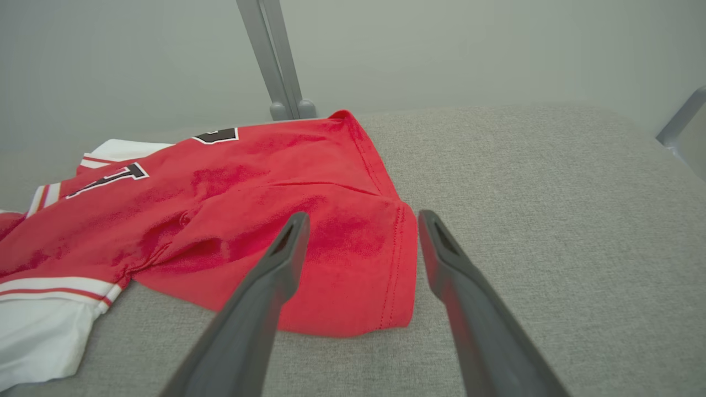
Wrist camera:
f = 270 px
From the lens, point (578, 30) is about 50.6 centimetres away.
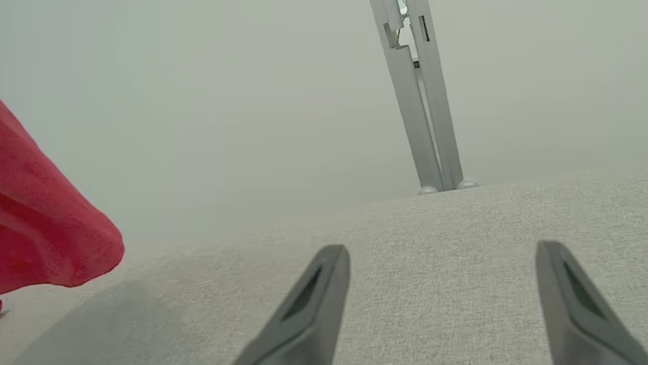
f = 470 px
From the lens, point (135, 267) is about 51.9 centimetres away.
